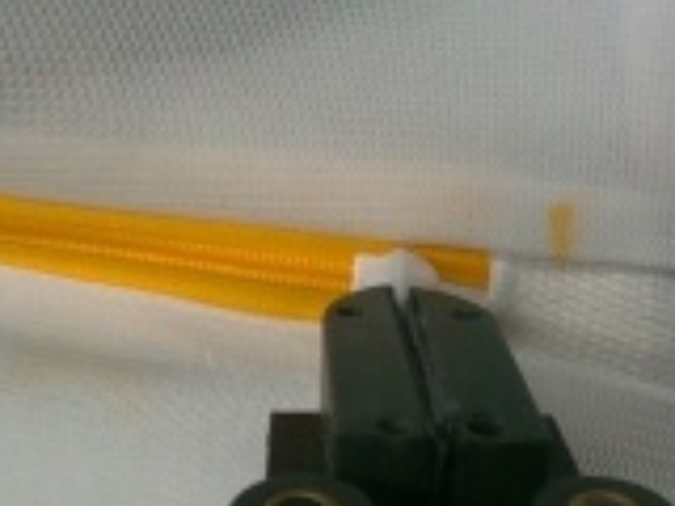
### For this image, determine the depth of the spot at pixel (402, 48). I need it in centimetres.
13 centimetres from the camera.

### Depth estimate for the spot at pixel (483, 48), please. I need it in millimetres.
Maybe 127 millimetres.

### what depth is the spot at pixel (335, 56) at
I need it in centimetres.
Depth: 14 centimetres.

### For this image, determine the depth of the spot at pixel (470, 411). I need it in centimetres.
It's 8 centimetres away.

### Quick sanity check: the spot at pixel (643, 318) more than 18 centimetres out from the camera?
no

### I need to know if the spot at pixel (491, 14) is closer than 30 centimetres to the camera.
yes

